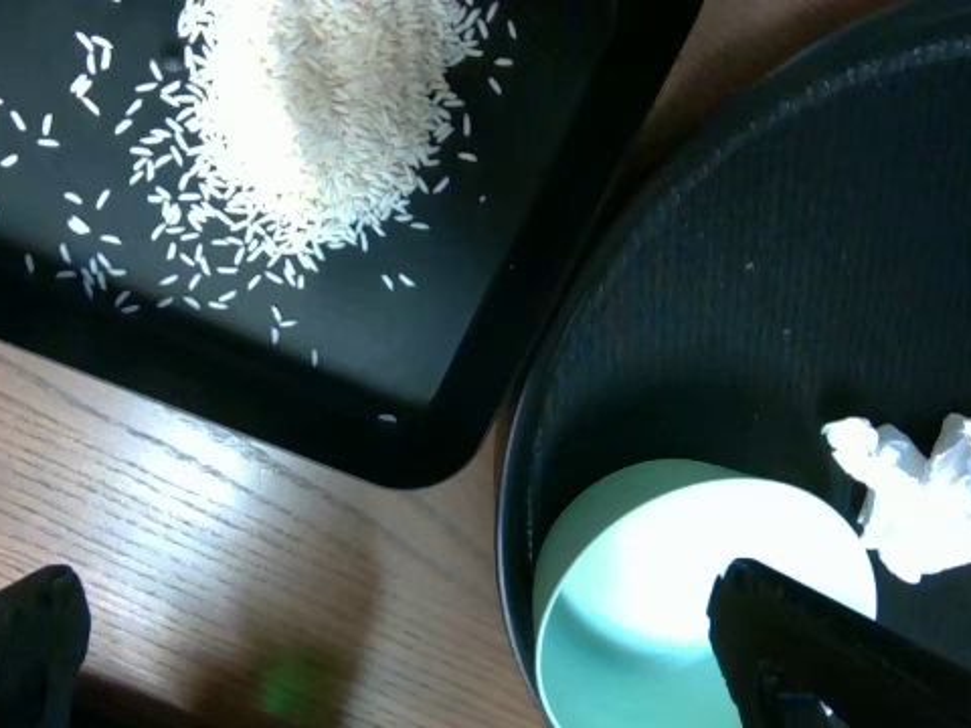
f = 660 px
how far sideways is the light-blue cup at (601, 684) from the tool tip
Answer in a sentence. -> Measured sideways from the fingers, the position of the light-blue cup at (601, 684) is 79 millimeters right.
How far ahead of the fingertips, in the direction they point, is the light-blue cup at (601, 684)? Answer in a sentence. -> The approach depth from the fingertips to the light-blue cup at (601, 684) is about 104 millimeters.
Give the up/down error between the gripper's forward axis and the light-blue cup at (601, 684), measured in the wrist camera view. Answer in a sentence. -> From the hand camera's perspective, the light-blue cup at (601, 684) is offset from the gripper centerline by 152 millimeters down.
